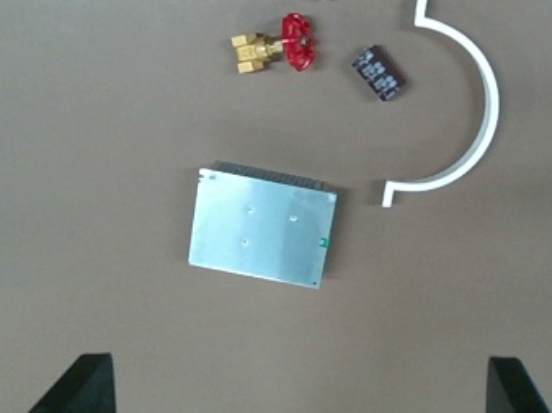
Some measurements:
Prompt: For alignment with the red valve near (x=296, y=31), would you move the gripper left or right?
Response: Left

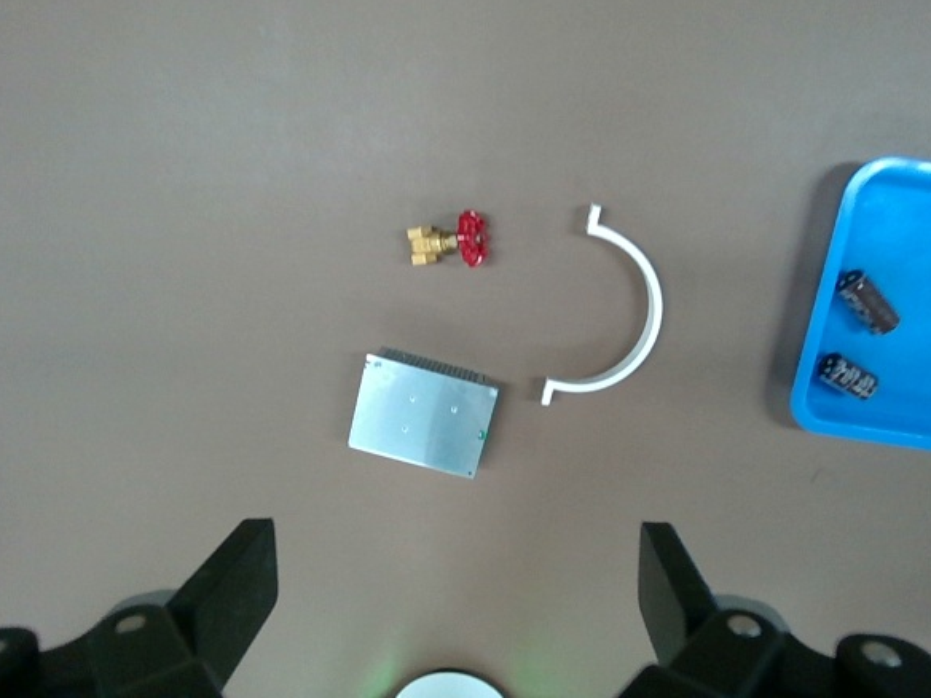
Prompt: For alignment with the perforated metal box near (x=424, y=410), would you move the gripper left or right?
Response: Left

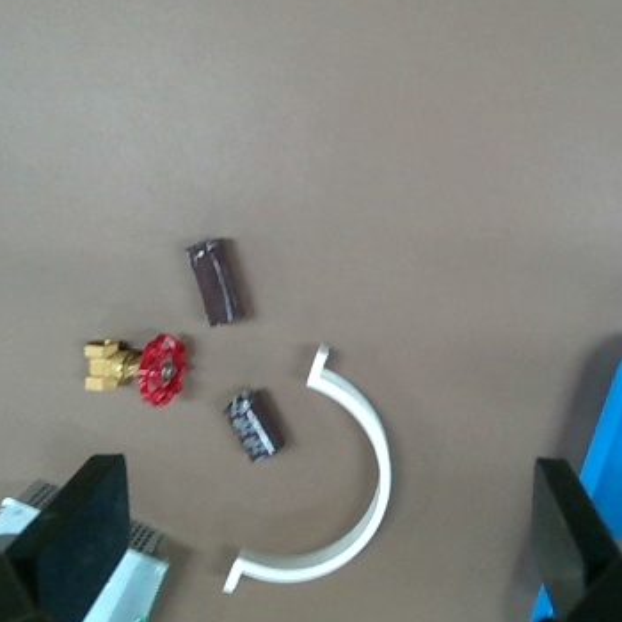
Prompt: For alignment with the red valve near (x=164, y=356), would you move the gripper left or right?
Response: Left

